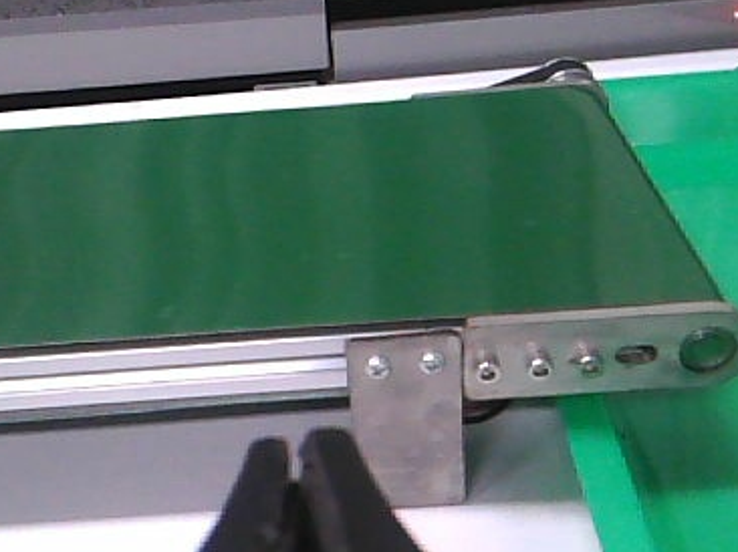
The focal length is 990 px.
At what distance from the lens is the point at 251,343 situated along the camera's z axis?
0.940 ft

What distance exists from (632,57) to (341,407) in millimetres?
375

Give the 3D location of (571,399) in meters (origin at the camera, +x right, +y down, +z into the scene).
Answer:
(0.062, 0.038, 0.316)

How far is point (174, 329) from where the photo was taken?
11.41 inches

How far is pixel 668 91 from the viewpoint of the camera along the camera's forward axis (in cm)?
49.5

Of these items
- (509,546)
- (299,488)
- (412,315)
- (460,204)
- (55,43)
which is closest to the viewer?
(299,488)

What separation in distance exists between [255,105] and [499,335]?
0.332 metres

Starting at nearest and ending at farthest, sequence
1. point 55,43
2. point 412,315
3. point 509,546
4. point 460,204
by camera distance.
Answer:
1. point 412,315
2. point 509,546
3. point 460,204
4. point 55,43

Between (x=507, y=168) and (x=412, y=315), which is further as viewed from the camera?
(x=507, y=168)

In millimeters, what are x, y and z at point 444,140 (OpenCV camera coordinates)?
(29, -52, 378)

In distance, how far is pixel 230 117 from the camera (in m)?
0.402

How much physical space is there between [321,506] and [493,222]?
24.1 centimetres

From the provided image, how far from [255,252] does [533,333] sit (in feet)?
0.306

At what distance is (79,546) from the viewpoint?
314mm

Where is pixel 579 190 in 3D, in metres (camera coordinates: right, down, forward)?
(0.071, -0.029, 0.343)

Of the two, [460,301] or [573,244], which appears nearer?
[460,301]

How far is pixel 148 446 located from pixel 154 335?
78 mm

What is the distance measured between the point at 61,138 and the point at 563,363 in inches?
8.82

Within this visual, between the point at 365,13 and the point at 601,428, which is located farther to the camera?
the point at 365,13

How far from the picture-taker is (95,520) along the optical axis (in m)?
0.323

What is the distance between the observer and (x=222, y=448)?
13.76 inches

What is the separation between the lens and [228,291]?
305 millimetres

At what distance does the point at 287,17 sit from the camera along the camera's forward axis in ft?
1.882
